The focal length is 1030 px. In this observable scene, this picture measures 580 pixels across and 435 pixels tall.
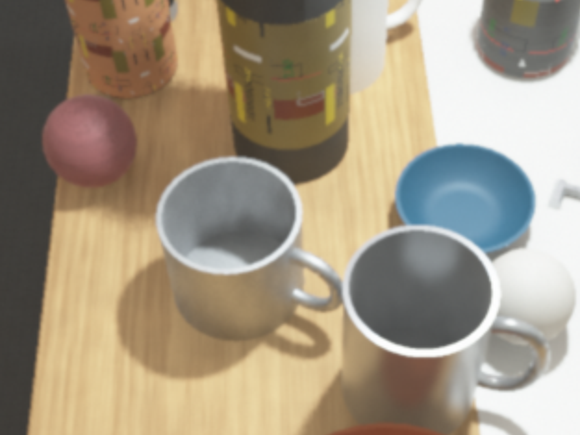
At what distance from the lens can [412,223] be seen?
0.714 meters

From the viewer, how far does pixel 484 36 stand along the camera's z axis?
2.640 ft

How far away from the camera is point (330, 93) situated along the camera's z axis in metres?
0.698

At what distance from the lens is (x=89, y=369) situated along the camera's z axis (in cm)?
67.1

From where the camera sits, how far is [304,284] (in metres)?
0.706

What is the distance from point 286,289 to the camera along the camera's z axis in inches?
25.92

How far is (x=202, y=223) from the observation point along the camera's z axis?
27.92 inches

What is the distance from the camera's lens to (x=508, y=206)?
0.729 metres
